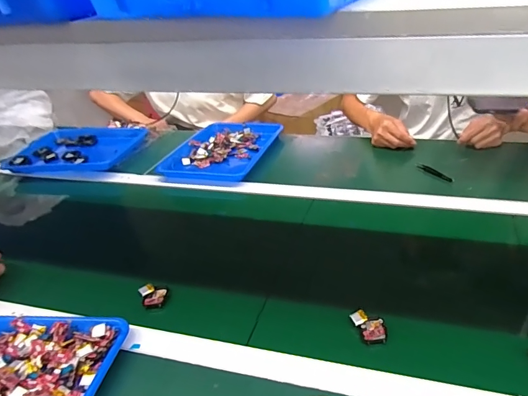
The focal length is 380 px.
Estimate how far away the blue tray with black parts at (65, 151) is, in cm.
111.2
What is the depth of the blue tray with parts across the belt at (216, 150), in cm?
105.8
